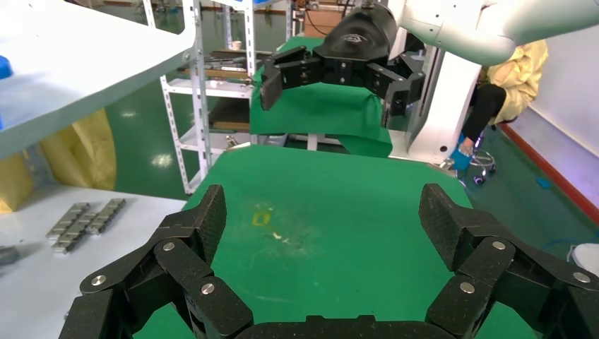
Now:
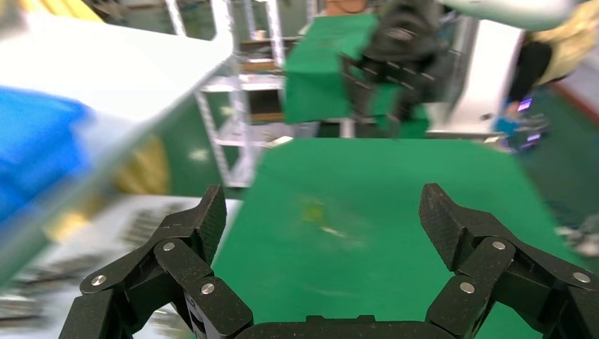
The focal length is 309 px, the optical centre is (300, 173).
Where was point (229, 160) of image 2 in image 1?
[186, 165]
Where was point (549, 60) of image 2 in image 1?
[503, 102]
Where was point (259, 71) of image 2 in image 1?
[230, 79]
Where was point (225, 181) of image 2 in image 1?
[184, 186]
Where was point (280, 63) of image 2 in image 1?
[251, 72]
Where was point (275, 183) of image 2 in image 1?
[229, 186]
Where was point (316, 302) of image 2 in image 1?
[255, 308]
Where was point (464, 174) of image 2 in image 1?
[416, 193]
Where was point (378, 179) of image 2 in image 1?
[334, 191]
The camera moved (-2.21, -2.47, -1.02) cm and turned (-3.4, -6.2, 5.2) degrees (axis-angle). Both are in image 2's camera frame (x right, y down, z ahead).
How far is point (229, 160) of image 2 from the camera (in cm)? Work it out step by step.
In image 1: (186, 165)
Lens distortion: small
Without the rotation = (186, 165) rotated by (3.4, 6.2, -5.2) degrees = (221, 156)
Parallax in x = 221 - 229 = -8 px, too small to triangulate
Depth by eye ≈ 221.5 cm
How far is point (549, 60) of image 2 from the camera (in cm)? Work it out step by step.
In image 1: (503, 102)
Lens distortion: small
Without the rotation = (503, 102) rotated by (3.4, 6.2, -5.2) degrees = (550, 54)
Parallax in y = 54 - 60 = -6 px, too small to triangulate
Depth by eye ≈ 168.2 cm
